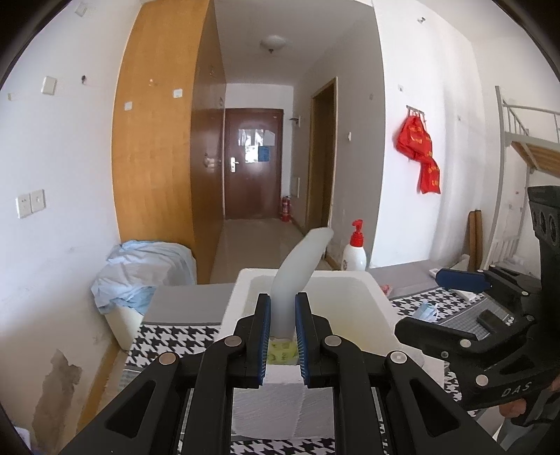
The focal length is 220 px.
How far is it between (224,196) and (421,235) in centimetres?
316.2

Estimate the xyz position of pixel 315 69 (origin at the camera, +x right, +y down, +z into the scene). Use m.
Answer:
(0.450, -2.341, 2.182)

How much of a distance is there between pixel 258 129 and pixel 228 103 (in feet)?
2.43

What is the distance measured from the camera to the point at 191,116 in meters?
1.07

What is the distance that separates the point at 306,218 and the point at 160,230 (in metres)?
2.11

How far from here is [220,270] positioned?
7.033 feet

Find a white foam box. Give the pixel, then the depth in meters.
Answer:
(378, 301), 0.221 meters

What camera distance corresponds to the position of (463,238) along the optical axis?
1.76 m

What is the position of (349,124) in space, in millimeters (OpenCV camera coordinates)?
(606, -1065, 1655)

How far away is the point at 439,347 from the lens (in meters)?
0.08

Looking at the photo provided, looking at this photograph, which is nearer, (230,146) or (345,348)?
(345,348)

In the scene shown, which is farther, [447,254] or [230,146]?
[230,146]

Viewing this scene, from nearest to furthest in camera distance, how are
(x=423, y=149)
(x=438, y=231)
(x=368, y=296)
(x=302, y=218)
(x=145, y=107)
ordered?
(x=368, y=296) → (x=145, y=107) → (x=423, y=149) → (x=438, y=231) → (x=302, y=218)

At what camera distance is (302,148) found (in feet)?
9.97

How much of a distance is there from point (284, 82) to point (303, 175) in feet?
6.11

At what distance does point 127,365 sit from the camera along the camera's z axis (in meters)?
0.26

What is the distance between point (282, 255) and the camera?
2.54 m

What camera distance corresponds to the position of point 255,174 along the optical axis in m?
3.67
